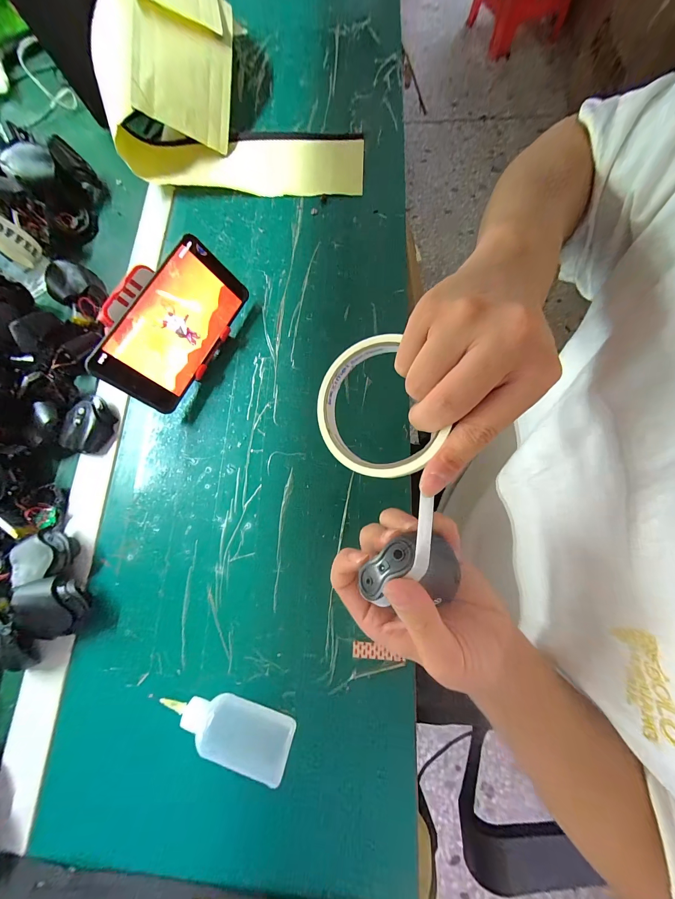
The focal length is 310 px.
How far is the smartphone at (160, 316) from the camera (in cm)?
30.0
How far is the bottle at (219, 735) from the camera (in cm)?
23.7
